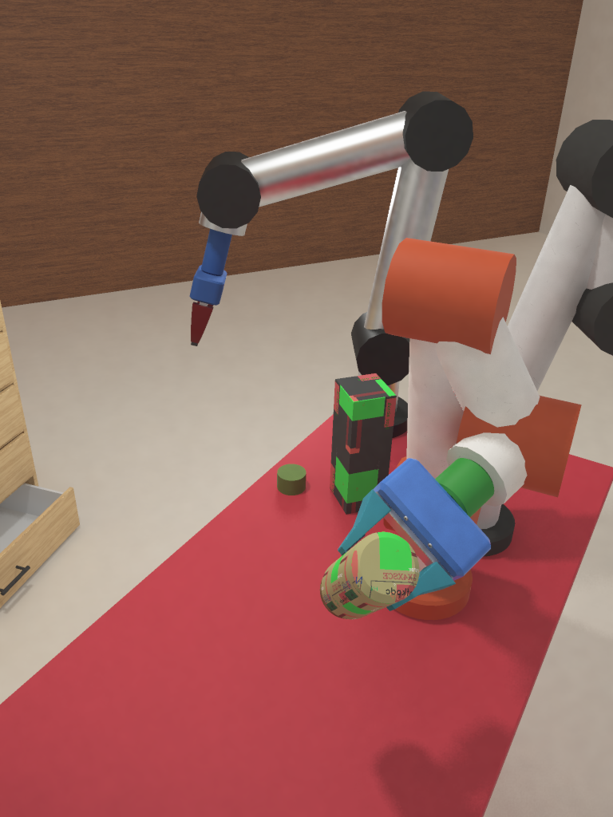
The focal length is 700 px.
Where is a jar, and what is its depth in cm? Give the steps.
Location: (370, 576)
Edge pixels: (354, 545), (382, 608)
Span in the image = sqrt((382 - 354)^2 + (608 - 545)^2) = 69 px
Real span ≈ 5.9 cm
Depth = focal length * real span / span in the image = 700 * 5.9 / 69 = 59.9 cm
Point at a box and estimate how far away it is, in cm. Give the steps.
Location: (360, 438)
Edge pixels: (332, 442), (391, 445)
Span in the image = sqrt((391 - 332)^2 + (445 - 442)^2) = 59 px
Real span ≈ 9.9 cm
Depth = focal length * real span / span in the image = 700 * 9.9 / 59 = 117.5 cm
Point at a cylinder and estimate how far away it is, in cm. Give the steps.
Location: (291, 479)
Edge pixels: (291, 463), (291, 495)
Span in the image = 495 - 463 = 32 px
Real span ≈ 5.5 cm
Depth = focal length * real span / span in the image = 700 * 5.5 / 32 = 120.3 cm
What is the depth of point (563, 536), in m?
1.12
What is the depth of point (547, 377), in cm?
306.3
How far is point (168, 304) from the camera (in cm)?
368.7
